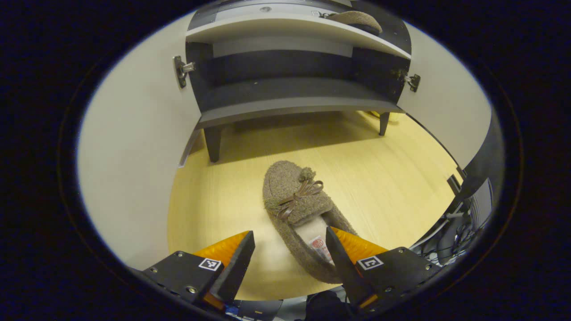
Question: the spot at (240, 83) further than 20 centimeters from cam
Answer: Yes.

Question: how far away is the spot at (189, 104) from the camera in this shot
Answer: 14.0 centimeters.

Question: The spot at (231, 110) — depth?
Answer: 20.9 centimeters.

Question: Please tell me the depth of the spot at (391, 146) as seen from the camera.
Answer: 32.9 centimeters.

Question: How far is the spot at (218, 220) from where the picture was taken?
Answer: 19.9 centimeters.

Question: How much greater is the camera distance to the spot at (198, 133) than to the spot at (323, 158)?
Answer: 4.6 centimeters.

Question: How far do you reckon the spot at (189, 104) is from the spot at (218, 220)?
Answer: 20.5 centimeters.

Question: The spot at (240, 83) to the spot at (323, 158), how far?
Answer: 31.8 centimeters.

